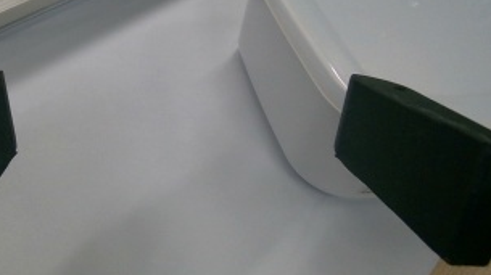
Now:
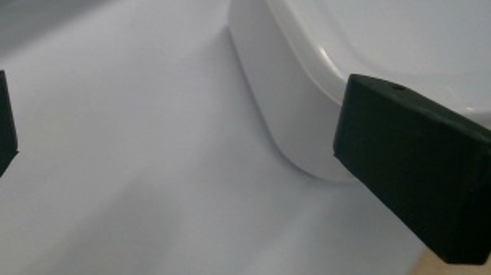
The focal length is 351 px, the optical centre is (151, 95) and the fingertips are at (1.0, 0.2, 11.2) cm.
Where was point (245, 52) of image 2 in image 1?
[256, 74]
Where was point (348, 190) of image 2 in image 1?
[362, 206]
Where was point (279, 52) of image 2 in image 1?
[291, 73]
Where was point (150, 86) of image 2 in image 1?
[164, 105]
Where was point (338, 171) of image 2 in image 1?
[351, 188]
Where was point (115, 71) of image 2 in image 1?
[130, 91]
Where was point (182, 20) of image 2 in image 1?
[196, 44]
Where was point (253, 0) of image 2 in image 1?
[264, 24]
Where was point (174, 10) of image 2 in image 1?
[188, 35]
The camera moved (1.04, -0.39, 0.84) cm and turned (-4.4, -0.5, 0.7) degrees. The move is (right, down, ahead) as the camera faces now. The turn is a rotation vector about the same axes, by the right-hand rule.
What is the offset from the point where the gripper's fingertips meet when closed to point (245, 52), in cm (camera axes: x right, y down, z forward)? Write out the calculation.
Match in image 1: (256, 74)
Lens distortion: small
Corrected for the turn = (256, 74) rotated by (4.4, 0.5, -0.7) degrees = (260, 45)
Disparity in x = 260 - 245 = 15 px
Pixels from centre = 260 - 151 = 109 px
Depth = (focal length * move right - pixels from centre * move ahead) / disparity = (351 * 1.04 - 109 * 0.84) / 15 = (365.04 - 91.56) / 15 = 273.48 / 15 = 18.2 cm
Right of the camera = (x - centre x) * depth / focal length = (245 - 151) * 18.2 / 351 = 4.9 cm
Down from the camera = (y - centre y) * depth / focal length = (52 - 95) * 18.2 / 351 = -2.2 cm
From the fingertips = (right, down, depth) - fingertips = (4.9, -2.2, 18.2) - (1.0, 0.2, 11.2) = (3.9, -2.4, 7.0) cm
If I closed now, would that point be between the fingertips? no
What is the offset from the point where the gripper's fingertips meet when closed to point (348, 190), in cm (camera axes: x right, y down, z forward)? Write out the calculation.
Match in image 1: (362, 206)
Lens distortion: small, but the parallax is too slight for a reliable depth
Depth ~ 14.8 cm
Right of the camera = (x - centre x) * depth / focal length = (348 - 151) * 14.8 / 351 = 8.3 cm
Down from the camera = (y - centre y) * depth / focal length = (190 - 95) * 14.8 / 351 = 4.0 cm
From the fingertips = (right, down, depth) - fingertips = (8.3, 4.0, 14.8) - (1.0, 0.2, 11.2) = (7.3, 3.8, 3.6) cm
If I closed now, would that point be between the fingertips? no
